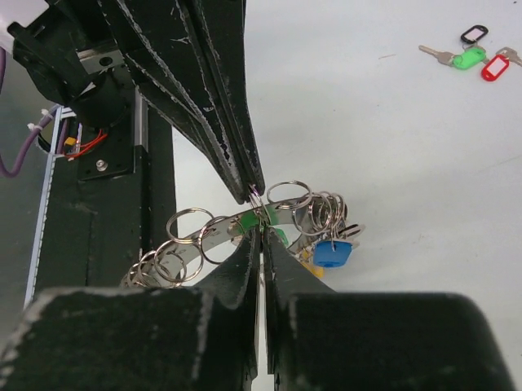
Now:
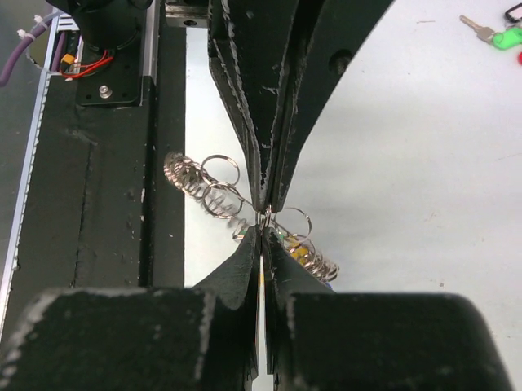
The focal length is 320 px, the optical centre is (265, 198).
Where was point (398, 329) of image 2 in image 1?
on the gripper
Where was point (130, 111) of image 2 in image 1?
[125, 179]
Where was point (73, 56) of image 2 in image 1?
[75, 138]
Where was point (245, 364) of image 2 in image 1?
on the gripper
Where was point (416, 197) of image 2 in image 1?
[402, 220]
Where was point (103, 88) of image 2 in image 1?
[100, 162]
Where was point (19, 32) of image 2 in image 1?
[29, 125]
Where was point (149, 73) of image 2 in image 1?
[140, 143]
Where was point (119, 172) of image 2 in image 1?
[118, 236]
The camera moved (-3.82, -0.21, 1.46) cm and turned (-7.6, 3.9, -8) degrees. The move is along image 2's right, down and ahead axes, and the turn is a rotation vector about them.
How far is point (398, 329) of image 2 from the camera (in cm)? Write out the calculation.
In image 1: it moves with the camera, so can't triangulate
Estimated depth ~ 3.2 cm
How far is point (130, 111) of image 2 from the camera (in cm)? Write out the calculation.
In image 1: (125, 179)
Lens distortion: small
Corrected for the turn = (125, 179) rotated by (7.6, -3.9, 8) degrees = (102, 112)
Shift in x = 102 - 130 = -28 px
Pixels from centre = 102 - 265 = -163 px
Depth = (focal length * move right - pixels from centre * move ahead) / shift = (320 * (-3.82) - (-163) * 1.46) / (-28) = (-1222.4 - (-237.98)) / (-28) = -984.42 / (-28) = 35.2 cm
